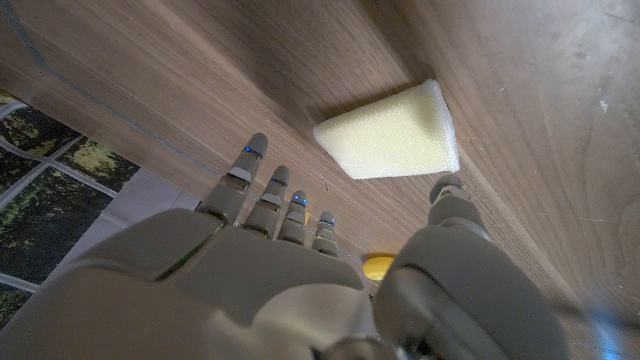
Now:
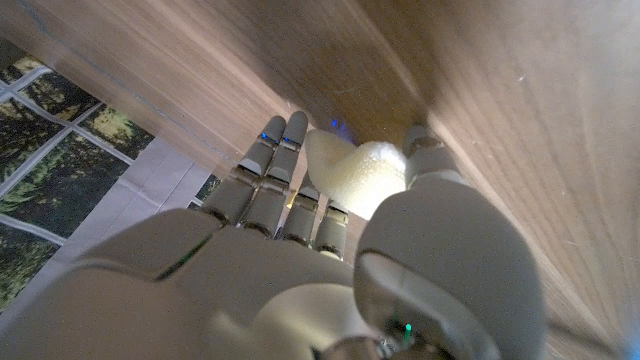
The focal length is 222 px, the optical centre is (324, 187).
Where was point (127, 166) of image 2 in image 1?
[110, 199]
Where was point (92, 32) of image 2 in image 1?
[105, 66]
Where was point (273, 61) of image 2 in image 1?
[303, 85]
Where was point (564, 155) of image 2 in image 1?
[533, 142]
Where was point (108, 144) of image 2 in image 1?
[89, 178]
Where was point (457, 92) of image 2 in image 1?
[457, 101]
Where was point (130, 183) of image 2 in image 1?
[114, 217]
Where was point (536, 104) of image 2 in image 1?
[513, 106]
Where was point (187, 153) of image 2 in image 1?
[176, 181]
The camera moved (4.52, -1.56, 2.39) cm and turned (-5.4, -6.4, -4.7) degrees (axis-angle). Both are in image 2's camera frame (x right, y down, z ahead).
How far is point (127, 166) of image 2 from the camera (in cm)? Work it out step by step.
Same point in image 1: (110, 199)
Lens distortion: small
Without the rotation = (110, 199) rotated by (5.4, 6.4, 4.7) degrees = (153, 163)
Parallax in x = 153 - 127 = 26 px
Pixels from centre = 153 - 324 = -171 px
Depth = (focal length * move right - pixels from centre * move ahead) / parallax = (222 * 4.52 - (-171) * 2.39) / 26 = (1003.44 - (-408.69)) / 26 = 1412.13 / 26 = 54.3 cm
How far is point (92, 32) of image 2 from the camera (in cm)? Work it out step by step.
Same point in image 1: (105, 66)
Lens distortion: small, but non-square pixels can throw off triangulation
Depth ≈ 24.8 cm
